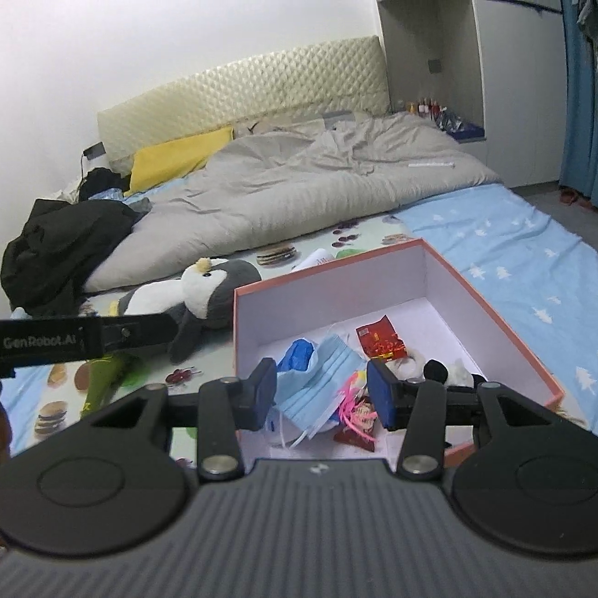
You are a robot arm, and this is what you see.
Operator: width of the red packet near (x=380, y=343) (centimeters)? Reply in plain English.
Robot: The red packet near (x=380, y=343) is approximately 6 cm in width.
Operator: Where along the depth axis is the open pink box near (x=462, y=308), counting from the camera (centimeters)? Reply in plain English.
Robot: The camera sees the open pink box near (x=462, y=308) at a depth of 44 cm.
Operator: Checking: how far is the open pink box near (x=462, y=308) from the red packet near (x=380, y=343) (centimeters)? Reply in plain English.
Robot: The open pink box near (x=462, y=308) and the red packet near (x=380, y=343) are 13 cm apart.
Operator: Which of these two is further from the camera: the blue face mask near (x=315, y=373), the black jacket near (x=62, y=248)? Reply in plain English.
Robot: Out of the blue face mask near (x=315, y=373) and the black jacket near (x=62, y=248), the one further from the camera is the black jacket.
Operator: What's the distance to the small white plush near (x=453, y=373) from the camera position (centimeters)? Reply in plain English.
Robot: The small white plush near (x=453, y=373) is at a depth of 38 cm.
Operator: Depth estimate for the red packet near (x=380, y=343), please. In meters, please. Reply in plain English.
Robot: From the lens, the red packet near (x=380, y=343) is about 0.49 m away.
